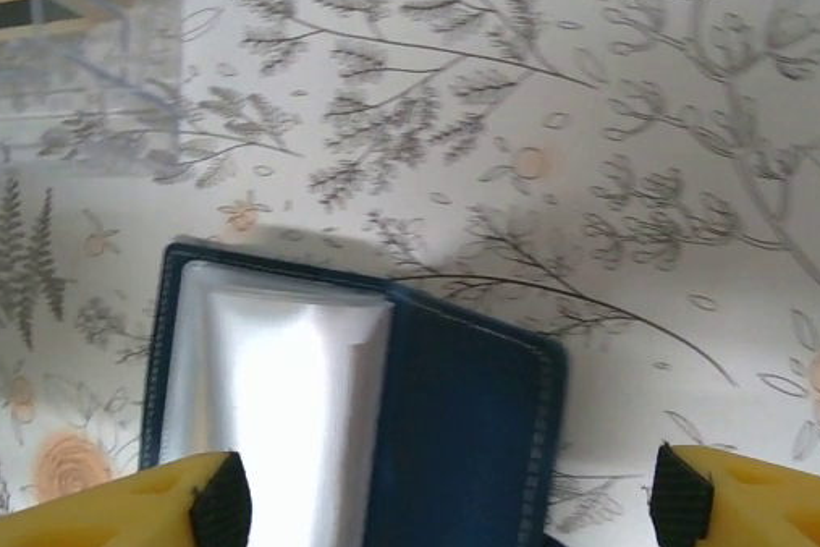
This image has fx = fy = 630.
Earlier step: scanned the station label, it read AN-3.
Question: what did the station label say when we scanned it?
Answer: The station label read AN-3.

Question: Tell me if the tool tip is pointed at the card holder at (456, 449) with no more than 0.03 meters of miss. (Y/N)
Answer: N

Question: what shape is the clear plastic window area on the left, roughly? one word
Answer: Rectangular

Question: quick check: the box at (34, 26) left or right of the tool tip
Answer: Left

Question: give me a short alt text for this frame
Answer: Open navy holder on botanical-print surface

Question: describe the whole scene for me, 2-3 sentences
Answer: An open dark blue holder with a clear plastic sleeve on its left side lies on a white surface printed with grey branches and leaves and orange accents. Part of a clear plastic container shows in the upper left corner. Two yellow gripper fingers with black tips come in at the bottom left and bottom right.

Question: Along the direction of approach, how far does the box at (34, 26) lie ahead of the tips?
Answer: 0.137 meters

